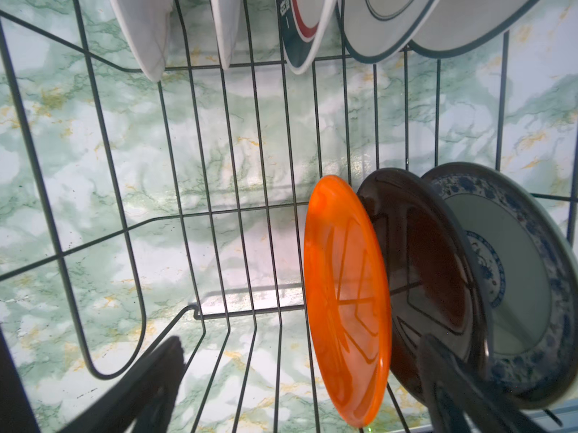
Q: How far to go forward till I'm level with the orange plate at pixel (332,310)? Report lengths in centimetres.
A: In the gripper's forward direction, the gap from the tips to the orange plate at pixel (332,310) measures 7.0 centimetres.
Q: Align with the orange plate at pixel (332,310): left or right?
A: The orange plate at pixel (332,310) is positioned to the gripper's right.
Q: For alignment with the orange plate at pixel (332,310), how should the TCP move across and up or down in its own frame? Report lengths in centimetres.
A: To center the orange plate at pixel (332,310) on the tool axis, the gripper moves 2.8 centimetres right and 5.6 centimetres down.
